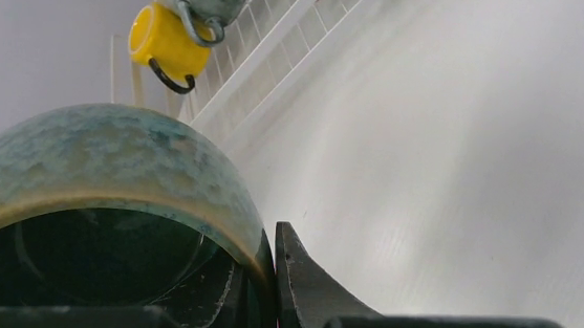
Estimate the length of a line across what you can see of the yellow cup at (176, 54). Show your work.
Physical span ≈ 11.2 cm
Edge pixels: (133, 22), (200, 72)
Span in the image = sqrt((200 - 133)^2 + (72 - 22)^2) = 84 px
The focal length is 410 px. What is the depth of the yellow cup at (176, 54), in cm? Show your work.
Distance from the camera = focal length * physical span / span in the image = 410 * 11.2 / 84 = 54.7 cm
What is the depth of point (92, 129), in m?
0.10
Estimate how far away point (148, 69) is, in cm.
60.6
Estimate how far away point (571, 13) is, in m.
0.29
